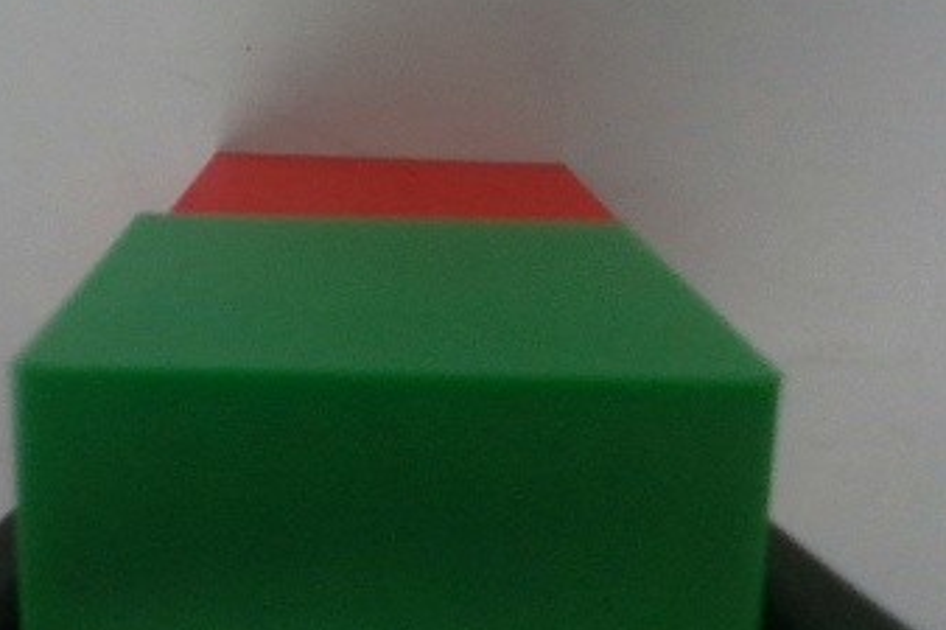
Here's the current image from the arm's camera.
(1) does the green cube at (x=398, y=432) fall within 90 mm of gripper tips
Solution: Yes.
